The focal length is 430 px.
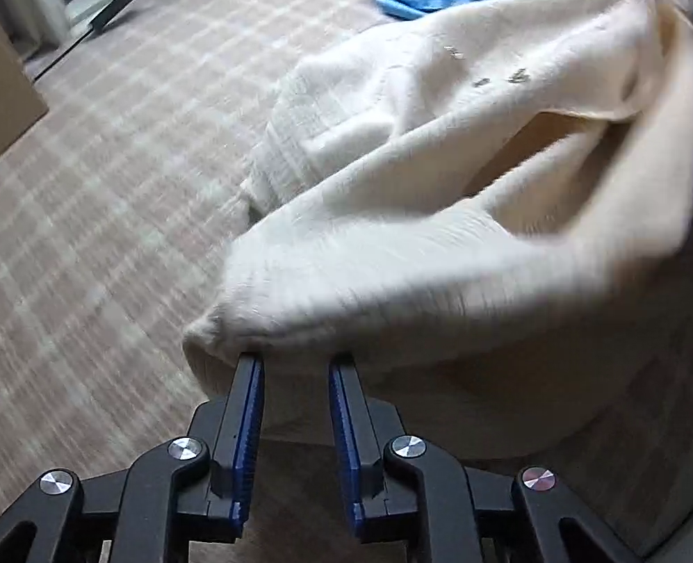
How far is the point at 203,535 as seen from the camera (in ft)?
0.215

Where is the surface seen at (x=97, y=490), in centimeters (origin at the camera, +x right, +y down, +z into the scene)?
(-4.6, 4.2, 6.5)

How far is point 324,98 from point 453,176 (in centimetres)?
9.9

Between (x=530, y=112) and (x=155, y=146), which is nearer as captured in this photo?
(x=530, y=112)

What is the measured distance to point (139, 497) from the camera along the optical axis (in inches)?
2.37

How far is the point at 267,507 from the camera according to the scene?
0.181m

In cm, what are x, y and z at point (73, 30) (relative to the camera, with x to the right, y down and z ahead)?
(-31.1, -28.9, 35.4)

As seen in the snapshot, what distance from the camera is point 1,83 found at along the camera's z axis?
9.58 inches

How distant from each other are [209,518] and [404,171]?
140 mm

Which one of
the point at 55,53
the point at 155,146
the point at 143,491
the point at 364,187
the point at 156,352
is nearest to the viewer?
the point at 143,491

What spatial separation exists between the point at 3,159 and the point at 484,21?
1.337 ft

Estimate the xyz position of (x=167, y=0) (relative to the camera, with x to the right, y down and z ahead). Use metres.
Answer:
(-0.194, -0.314, 0.369)

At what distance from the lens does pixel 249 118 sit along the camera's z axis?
282 mm

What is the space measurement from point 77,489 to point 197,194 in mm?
222

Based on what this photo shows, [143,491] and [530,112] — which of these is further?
[530,112]

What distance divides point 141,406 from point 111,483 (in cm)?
14.8

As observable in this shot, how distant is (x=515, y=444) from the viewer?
17.7 centimetres

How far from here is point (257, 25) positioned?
335mm

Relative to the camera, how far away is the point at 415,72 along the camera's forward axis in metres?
0.221

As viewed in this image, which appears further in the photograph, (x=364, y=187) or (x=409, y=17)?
(x=409, y=17)

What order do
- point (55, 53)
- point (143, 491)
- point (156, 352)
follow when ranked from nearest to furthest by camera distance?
point (143, 491) → point (156, 352) → point (55, 53)

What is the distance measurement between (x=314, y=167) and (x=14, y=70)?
0.968 feet

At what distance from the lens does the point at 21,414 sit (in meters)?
0.191
